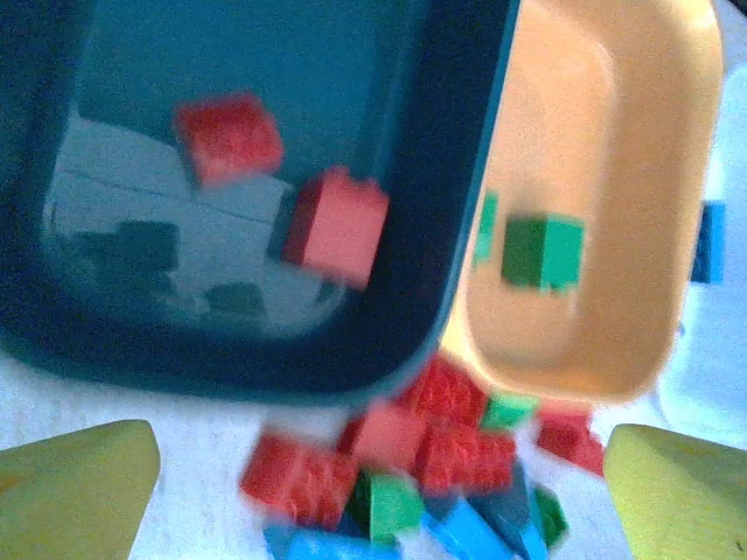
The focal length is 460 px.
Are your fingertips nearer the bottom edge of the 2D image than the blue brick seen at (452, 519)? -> no
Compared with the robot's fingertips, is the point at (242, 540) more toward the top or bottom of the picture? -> bottom
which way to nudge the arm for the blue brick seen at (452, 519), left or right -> right
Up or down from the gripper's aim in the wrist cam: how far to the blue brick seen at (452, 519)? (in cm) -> 14.9 cm down
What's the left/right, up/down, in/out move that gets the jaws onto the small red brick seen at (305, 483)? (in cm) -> 3.4 cm to the left, 10.7 cm down and 7.6 cm forward
